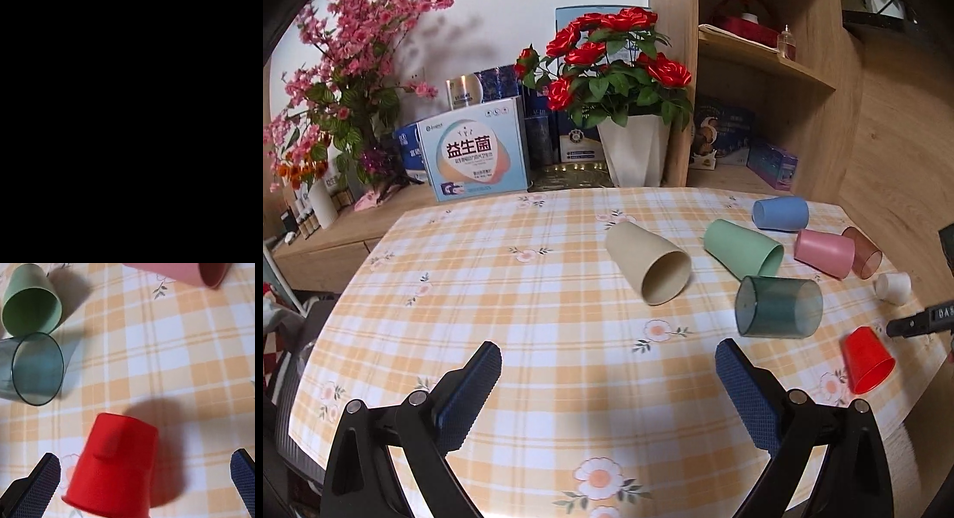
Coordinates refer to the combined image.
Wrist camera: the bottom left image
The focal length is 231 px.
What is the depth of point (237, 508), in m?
0.15
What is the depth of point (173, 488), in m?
0.17
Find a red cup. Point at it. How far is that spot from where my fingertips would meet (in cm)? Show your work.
Where the fingertips would meet: pixel (145, 458), depth: about 12.9 cm
Red cup: pixel (113, 470), depth: about 13.4 cm
Ahead = object depth - fingertip depth = 13.4 - 12.9 = 0.5 cm
Right of the fingertips: about -1.9 cm
Down from the fingertips: about 0.9 cm
Total distance = sqrt(ahead^2 + right^2 + down^2) = sqrt(0.5^2 + (-1.9)^2 + 0.9^2) = 2.2 cm
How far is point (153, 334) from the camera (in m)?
0.21
